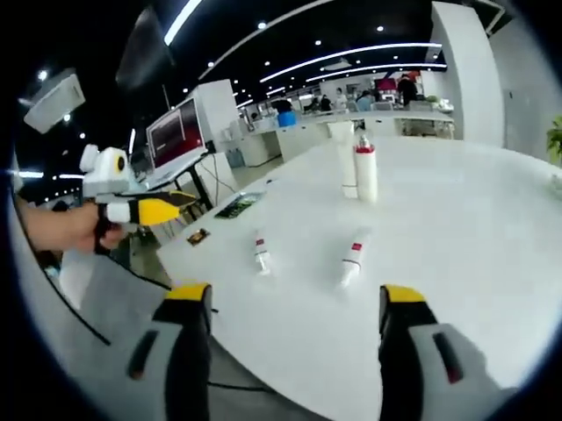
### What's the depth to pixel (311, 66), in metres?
4.61 m.

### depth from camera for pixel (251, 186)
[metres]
0.69 m.

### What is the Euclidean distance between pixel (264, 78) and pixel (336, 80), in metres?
2.26 m.

